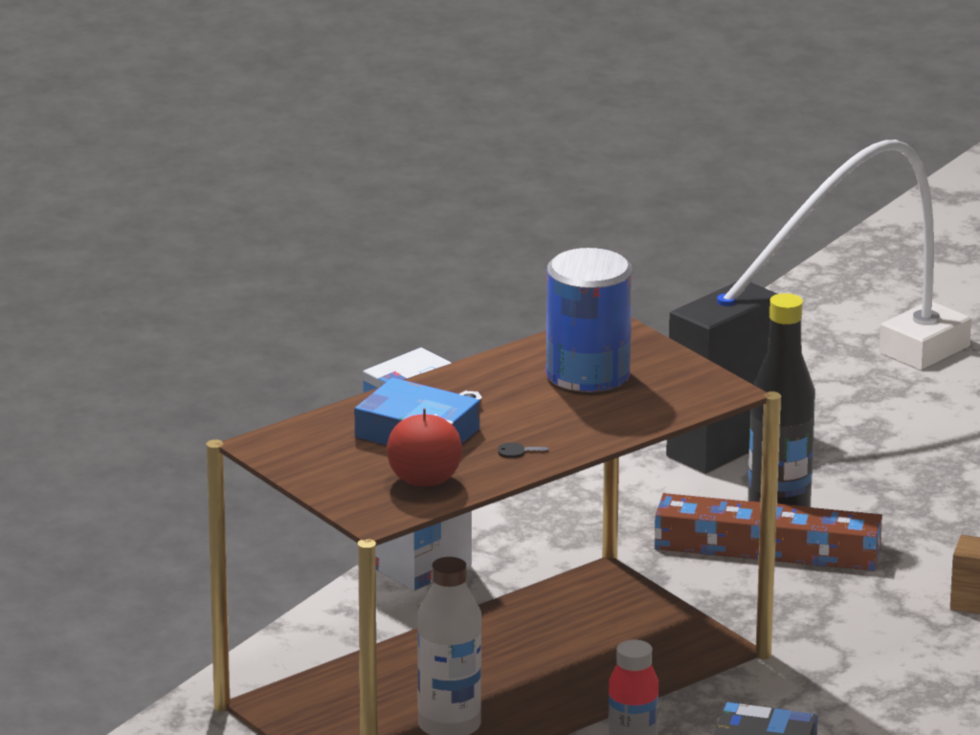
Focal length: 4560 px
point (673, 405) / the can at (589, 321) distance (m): 0.1
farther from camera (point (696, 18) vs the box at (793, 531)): point (696, 18)
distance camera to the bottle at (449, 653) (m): 3.9
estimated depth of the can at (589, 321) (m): 3.9
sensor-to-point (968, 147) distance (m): 7.0
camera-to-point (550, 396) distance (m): 4.0
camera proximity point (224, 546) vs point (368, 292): point (224, 546)
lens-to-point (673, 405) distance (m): 4.0
